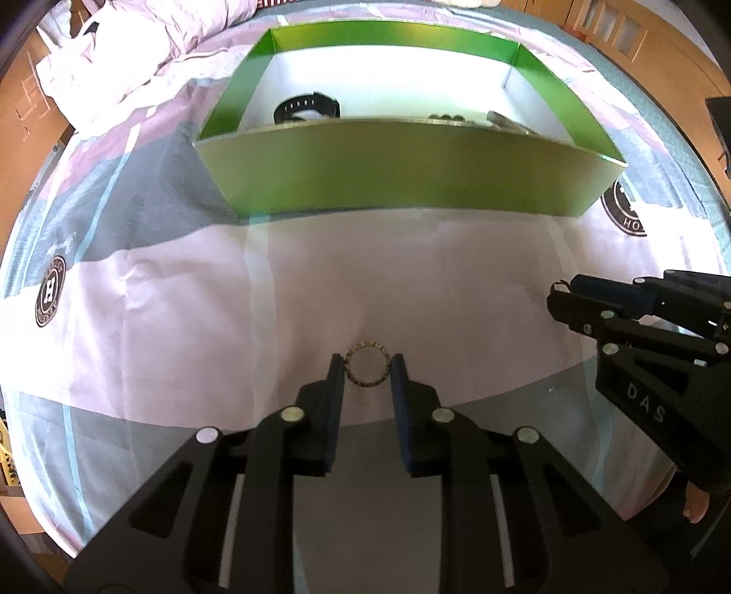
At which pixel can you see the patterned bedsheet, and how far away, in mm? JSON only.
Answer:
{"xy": [182, 297], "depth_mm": 151}

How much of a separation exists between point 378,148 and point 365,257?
6.2 cm

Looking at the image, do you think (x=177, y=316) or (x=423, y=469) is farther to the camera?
(x=177, y=316)

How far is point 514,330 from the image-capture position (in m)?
0.148

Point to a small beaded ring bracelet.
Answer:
(368,363)

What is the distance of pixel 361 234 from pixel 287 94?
0.190 m

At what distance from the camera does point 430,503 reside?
11.4 centimetres

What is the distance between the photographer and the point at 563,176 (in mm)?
137

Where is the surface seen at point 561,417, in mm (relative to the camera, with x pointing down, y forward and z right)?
(78, 128, 119)

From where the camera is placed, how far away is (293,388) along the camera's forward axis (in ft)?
0.447

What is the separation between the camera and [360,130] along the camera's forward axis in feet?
0.376

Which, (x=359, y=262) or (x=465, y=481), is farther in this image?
(x=359, y=262)

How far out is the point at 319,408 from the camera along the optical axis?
3.33 inches

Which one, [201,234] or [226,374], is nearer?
[226,374]

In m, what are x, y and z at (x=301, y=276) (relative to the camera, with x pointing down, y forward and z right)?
(-0.009, 0.158, -0.037)

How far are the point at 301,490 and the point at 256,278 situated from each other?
0.122m

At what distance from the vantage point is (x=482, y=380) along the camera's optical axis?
0.139 m

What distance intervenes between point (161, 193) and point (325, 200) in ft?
0.502

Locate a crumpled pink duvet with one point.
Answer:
(136, 50)

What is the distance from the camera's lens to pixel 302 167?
0.445 feet
